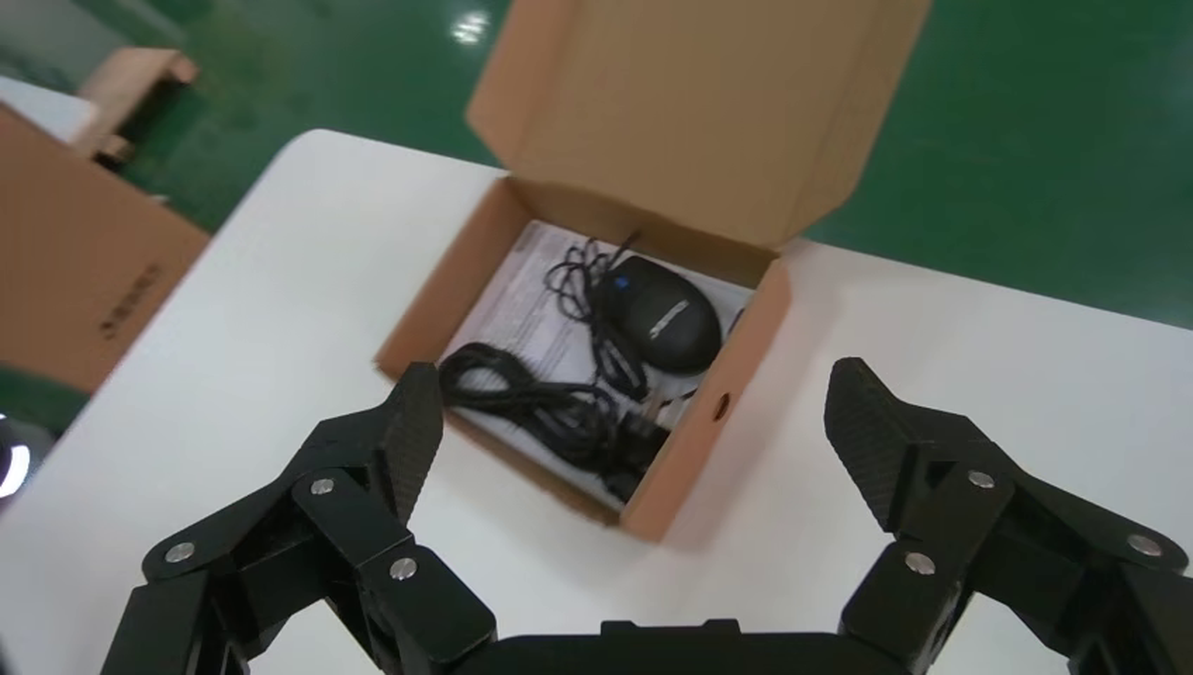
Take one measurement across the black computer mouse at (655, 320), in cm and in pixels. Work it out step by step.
Actual size ≈ 5.6 cm
Endpoints: (632, 345), (692, 284)
Size in pixels = sqrt((692 - 632)^2 + (345 - 284)^2) = 86 px
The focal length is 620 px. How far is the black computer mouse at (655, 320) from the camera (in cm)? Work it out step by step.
Distance = focal length * actual size / size in pixels = 620 * 5.6 / 86 = 40.4 cm
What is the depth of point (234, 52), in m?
2.57
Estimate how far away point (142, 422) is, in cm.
65.0
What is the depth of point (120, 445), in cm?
65.3
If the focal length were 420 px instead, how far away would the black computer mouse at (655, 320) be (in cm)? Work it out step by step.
Distance = focal length * actual size / size in pixels = 420 * 5.6 / 86 = 27.3 cm
